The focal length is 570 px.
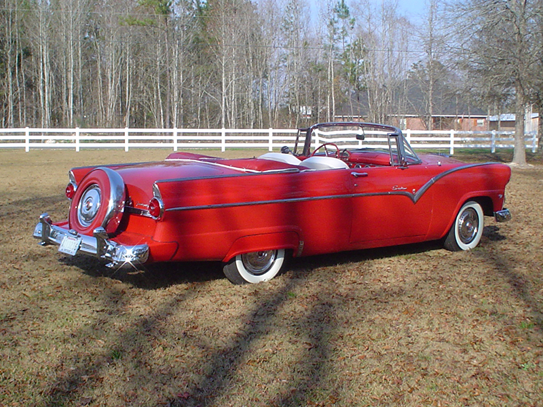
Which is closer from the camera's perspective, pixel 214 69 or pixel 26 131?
pixel 26 131

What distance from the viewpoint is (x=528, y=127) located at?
5500cm

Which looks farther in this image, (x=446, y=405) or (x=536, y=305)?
(x=536, y=305)

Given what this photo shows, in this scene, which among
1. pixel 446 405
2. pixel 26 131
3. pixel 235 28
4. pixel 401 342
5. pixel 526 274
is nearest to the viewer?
pixel 446 405

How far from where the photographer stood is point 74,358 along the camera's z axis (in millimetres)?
3443

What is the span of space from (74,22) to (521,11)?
3615 cm

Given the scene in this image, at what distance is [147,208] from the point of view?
4340 mm

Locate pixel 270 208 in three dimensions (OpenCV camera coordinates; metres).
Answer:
(-0.01, 0.04, 4.61)

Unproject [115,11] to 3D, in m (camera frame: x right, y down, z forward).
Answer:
(-12.44, -15.25, 45.19)

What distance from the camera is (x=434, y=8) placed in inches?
1420

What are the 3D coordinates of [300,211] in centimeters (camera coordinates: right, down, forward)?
(24, 7, 478)

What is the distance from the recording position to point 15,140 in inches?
1185

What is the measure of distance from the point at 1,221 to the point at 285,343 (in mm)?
5362

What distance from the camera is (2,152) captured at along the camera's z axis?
23.5m

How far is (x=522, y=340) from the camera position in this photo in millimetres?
3801

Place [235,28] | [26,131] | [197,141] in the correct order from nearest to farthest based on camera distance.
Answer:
[26,131]
[197,141]
[235,28]

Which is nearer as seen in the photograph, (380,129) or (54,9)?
(380,129)

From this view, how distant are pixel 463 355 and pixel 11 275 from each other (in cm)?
389

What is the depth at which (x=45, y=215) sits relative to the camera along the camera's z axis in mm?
5023

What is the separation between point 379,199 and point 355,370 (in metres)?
2.25

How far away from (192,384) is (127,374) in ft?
1.30

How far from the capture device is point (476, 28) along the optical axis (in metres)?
17.9

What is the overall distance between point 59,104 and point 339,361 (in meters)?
49.4
